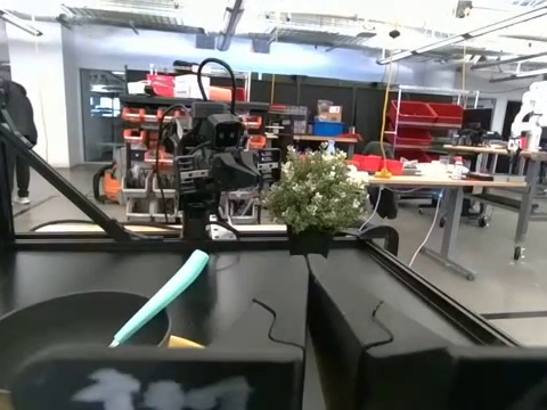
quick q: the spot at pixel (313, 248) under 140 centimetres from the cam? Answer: Yes
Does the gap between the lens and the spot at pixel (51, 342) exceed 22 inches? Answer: No
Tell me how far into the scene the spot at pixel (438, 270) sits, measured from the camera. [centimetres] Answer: 282.2 centimetres
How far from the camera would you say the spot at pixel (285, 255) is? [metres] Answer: 0.718 metres
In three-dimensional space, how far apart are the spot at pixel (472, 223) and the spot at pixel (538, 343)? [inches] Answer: 93.5 inches
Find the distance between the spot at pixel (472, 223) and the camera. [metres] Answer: 4.117 metres
